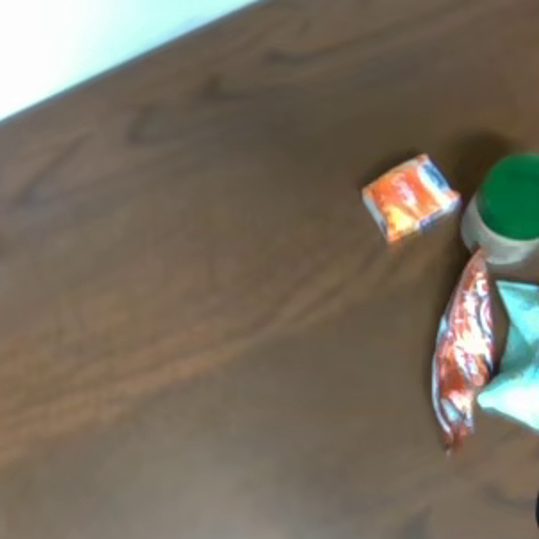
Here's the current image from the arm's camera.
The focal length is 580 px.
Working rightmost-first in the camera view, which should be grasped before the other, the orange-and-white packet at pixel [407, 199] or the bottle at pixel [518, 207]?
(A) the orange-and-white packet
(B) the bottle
(B)
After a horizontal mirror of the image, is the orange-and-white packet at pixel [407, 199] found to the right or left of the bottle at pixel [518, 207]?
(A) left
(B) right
(B)
